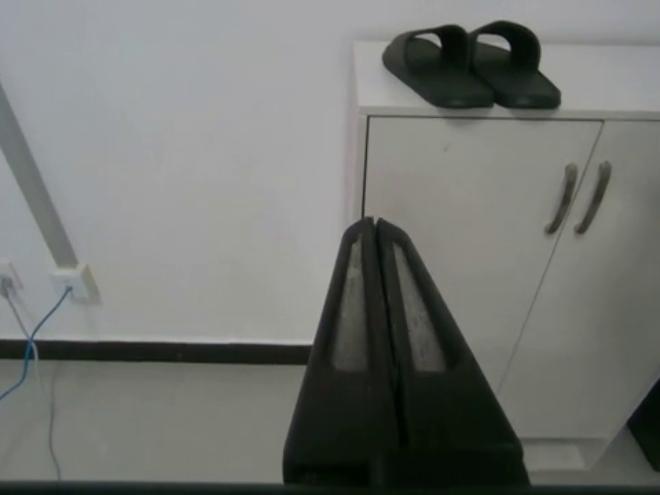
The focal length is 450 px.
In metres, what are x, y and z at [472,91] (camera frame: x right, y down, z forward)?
(0.128, -0.141, 0.404)

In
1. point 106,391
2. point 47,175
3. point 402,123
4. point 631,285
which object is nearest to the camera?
point 402,123

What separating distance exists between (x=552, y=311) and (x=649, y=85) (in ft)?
0.921

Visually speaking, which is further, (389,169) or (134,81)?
(134,81)

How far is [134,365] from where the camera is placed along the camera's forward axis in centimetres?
99.5

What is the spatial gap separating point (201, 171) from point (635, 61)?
631 millimetres

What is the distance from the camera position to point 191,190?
753 millimetres

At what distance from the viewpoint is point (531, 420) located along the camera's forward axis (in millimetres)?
733

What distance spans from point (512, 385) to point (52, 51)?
0.818 meters

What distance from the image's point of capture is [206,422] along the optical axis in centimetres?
91.0

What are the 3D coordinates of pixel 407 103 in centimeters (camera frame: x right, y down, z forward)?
(7.0, -13.0, 40.6)

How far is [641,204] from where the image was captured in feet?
1.553

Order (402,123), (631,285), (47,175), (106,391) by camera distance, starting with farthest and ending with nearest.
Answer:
(106,391), (47,175), (631,285), (402,123)

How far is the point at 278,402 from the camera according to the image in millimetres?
942

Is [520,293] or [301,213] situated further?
[301,213]

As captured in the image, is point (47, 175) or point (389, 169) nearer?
point (389, 169)

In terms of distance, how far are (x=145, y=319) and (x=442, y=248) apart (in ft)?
2.248

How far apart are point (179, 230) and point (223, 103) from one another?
0.249m

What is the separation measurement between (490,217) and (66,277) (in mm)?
756

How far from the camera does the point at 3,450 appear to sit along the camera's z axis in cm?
86.6

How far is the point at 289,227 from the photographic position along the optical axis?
0.796 meters

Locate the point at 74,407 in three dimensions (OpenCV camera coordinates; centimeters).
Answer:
(-52.8, 33.1, 92.7)

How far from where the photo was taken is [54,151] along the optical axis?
2.342 ft
